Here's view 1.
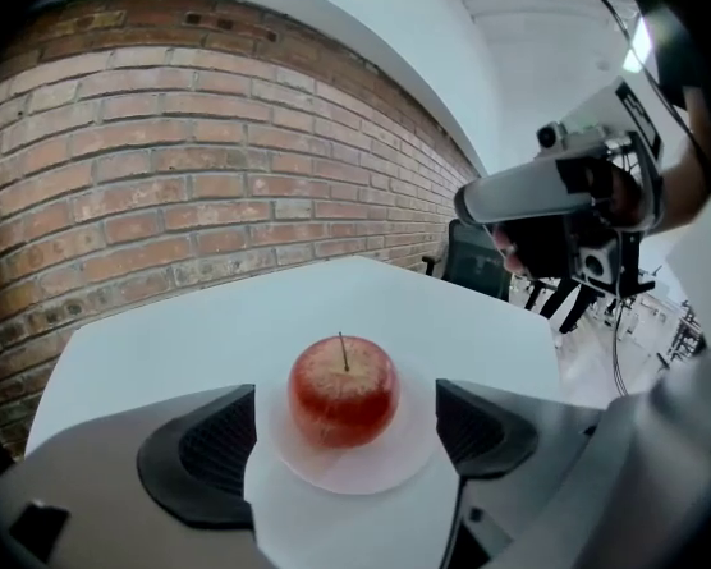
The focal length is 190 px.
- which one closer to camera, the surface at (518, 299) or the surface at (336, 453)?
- The surface at (336, 453)
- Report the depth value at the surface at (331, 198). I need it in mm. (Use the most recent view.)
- 541 mm
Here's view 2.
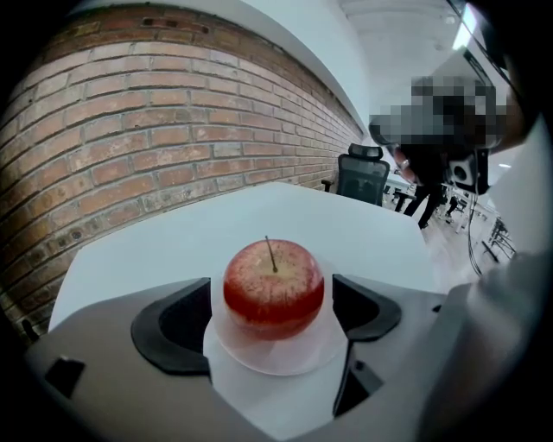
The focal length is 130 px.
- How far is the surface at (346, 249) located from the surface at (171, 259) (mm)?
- 293 mm
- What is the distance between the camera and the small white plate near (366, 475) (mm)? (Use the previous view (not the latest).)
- 103 mm
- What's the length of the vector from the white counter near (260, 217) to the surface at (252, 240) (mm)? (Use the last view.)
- 88 mm
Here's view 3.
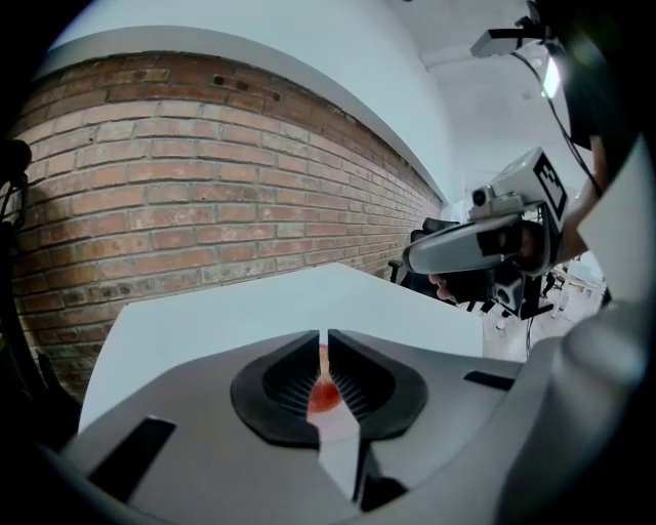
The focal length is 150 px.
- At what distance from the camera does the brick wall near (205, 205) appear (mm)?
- 330 mm
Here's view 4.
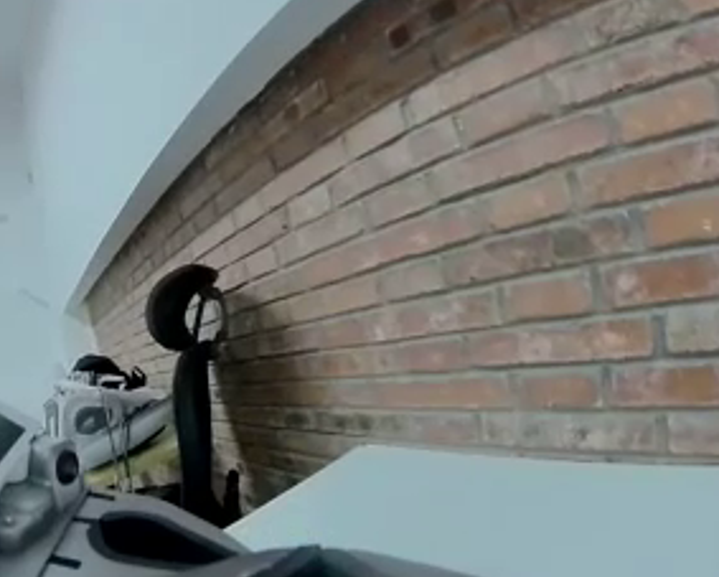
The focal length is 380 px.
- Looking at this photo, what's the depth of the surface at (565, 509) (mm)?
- 336 mm
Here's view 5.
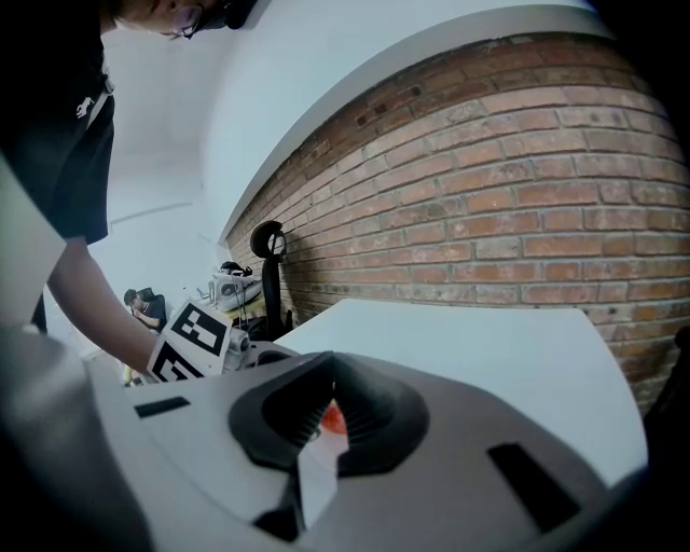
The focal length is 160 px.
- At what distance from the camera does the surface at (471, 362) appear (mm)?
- 226 mm
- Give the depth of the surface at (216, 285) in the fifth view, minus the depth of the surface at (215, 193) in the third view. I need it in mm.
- 496 mm
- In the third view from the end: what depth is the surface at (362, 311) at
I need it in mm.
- 364 mm
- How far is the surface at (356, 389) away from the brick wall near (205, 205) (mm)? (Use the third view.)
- 474 mm
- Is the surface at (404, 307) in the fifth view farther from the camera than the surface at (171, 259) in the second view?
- Yes
